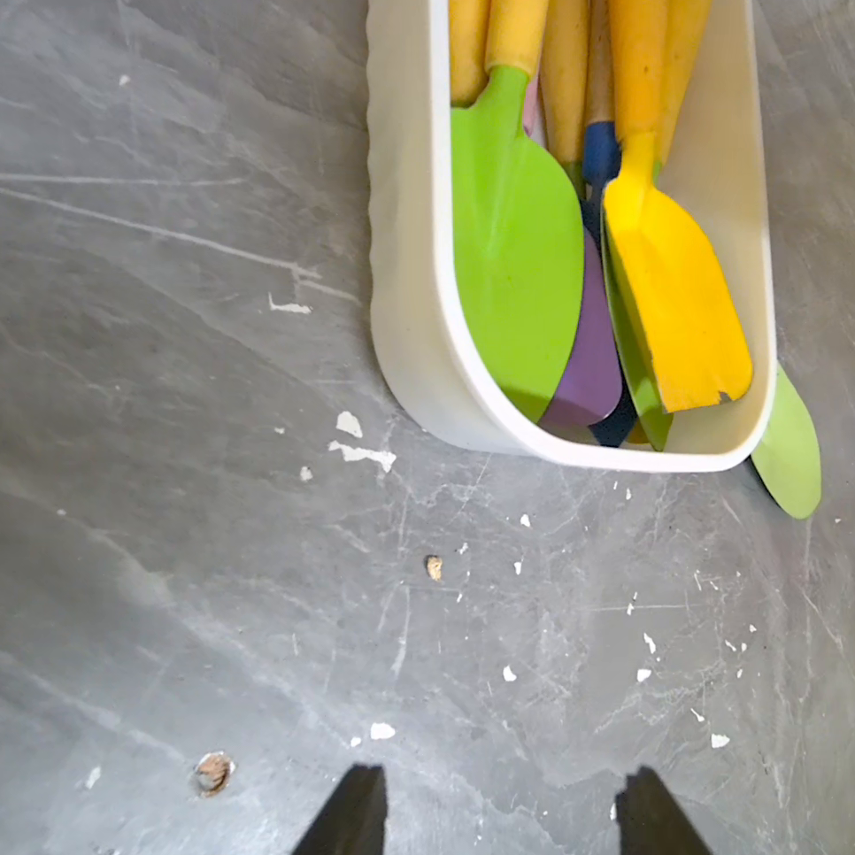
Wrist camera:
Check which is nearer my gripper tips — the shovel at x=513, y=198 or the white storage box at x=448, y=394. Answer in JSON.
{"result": "white storage box"}

